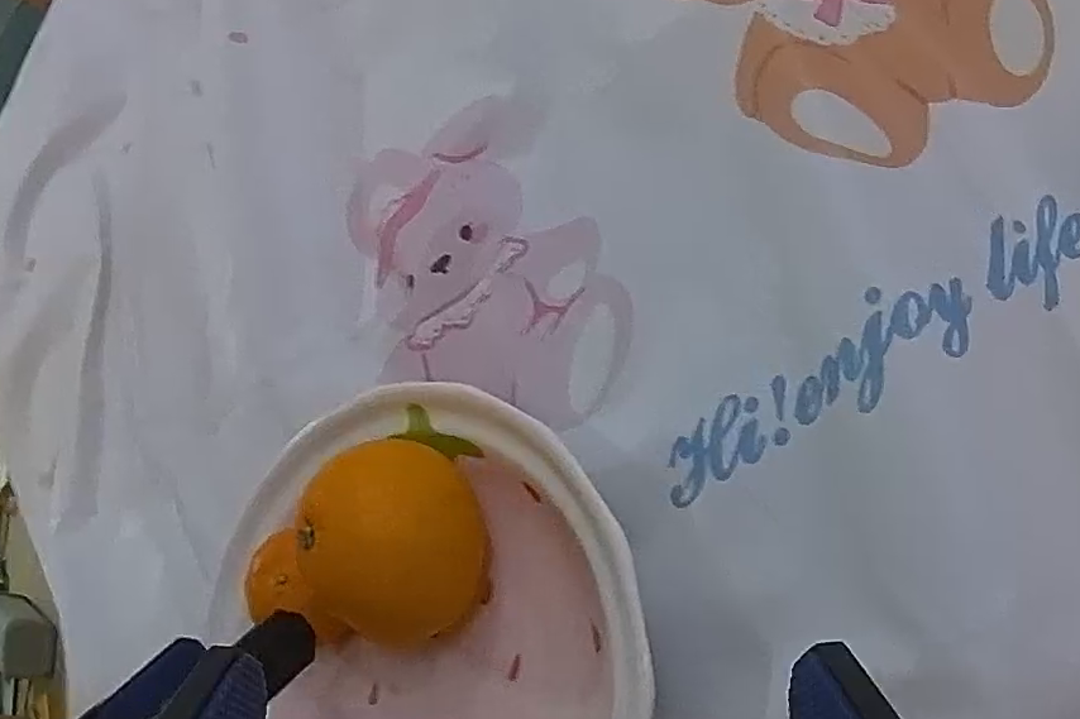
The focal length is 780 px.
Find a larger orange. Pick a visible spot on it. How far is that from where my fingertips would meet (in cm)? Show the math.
Where the fingertips would meet: at (534, 663), depth ≈ 12.9 cm
Larger orange: at (392, 533), depth ≈ 21.3 cm
Forward = object depth - fingertip depth = 21.3 - 12.9 = 8.4 cm
Right of the fingertips ≈ -3.9 cm
Down from the fingertips ≈ -1.3 cm
Distance = √(forward² + right² + down²) = √(8.4² + (-3.9)² + (-1.3)²) = 9.4 cm
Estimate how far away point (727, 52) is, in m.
0.209
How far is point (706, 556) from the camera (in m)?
0.193
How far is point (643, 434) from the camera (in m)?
0.212
